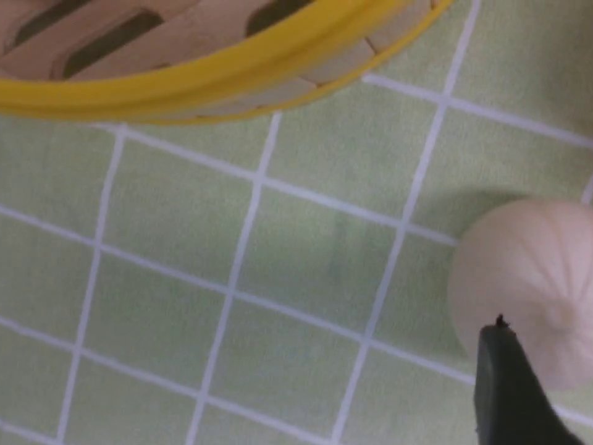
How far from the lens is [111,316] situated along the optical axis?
20.2 centimetres

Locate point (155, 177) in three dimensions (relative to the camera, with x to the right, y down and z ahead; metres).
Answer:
(-0.046, -0.015, 0.189)

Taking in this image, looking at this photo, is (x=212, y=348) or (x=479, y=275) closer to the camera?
(x=479, y=275)

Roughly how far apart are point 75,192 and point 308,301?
8.7cm

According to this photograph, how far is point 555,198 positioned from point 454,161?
3.0 cm

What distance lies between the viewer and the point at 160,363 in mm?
201

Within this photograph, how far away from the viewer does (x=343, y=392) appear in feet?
0.607

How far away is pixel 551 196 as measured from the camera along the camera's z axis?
0.515 ft

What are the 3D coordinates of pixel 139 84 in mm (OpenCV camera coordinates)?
(-31, -27, 114)

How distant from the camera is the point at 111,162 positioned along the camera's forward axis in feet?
0.629

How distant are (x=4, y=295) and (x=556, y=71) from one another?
199mm

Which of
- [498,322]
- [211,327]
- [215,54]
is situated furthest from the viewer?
[211,327]

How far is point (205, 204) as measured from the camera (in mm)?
186

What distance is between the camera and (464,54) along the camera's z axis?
0.517 feet

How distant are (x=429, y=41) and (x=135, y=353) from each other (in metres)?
0.143

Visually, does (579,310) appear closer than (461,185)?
Yes

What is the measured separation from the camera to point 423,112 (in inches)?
6.42

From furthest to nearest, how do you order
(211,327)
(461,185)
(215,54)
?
(211,327) → (461,185) → (215,54)

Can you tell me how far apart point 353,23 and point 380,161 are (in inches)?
2.70

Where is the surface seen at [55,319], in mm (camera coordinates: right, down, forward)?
(-86, 35, 209)

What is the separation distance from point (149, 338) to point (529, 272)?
13.0 centimetres

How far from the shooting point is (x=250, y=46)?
0.107m

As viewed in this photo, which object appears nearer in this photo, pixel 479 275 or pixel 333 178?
pixel 479 275
